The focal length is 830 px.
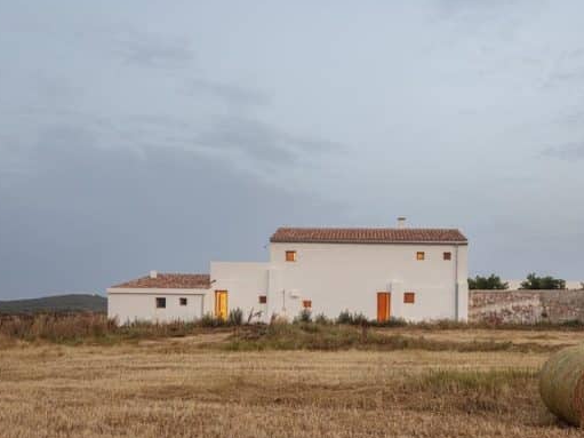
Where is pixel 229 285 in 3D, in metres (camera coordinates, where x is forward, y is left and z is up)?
(42.33, 3.22, -3.40)

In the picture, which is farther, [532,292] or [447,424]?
[532,292]

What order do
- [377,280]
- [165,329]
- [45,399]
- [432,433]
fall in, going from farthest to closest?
[377,280] > [165,329] > [45,399] > [432,433]

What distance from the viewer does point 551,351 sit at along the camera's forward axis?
23.4m

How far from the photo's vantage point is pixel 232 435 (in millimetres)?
9751

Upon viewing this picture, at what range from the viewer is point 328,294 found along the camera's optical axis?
42.0m

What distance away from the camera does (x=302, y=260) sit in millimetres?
42302

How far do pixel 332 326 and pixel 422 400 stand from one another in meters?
18.1

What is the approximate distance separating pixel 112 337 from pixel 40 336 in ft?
7.74

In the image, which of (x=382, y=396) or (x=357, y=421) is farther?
(x=382, y=396)

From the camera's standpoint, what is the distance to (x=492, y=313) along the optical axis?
42.0 meters

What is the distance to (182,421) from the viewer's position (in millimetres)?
10795

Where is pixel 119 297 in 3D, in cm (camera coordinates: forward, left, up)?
(4068, 850, -389)

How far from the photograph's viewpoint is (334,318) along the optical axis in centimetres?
4058

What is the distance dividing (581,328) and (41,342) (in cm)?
2431

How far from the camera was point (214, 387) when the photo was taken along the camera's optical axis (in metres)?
14.5

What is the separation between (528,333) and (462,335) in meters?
4.31

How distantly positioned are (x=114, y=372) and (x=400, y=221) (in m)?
29.7

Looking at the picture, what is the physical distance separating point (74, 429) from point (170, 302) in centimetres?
3090

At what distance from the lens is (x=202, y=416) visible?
11215 millimetres

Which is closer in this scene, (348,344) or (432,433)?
(432,433)

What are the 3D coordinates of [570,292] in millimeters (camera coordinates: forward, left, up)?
(42317, -14133, -3707)

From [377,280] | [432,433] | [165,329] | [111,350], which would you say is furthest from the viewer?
[377,280]
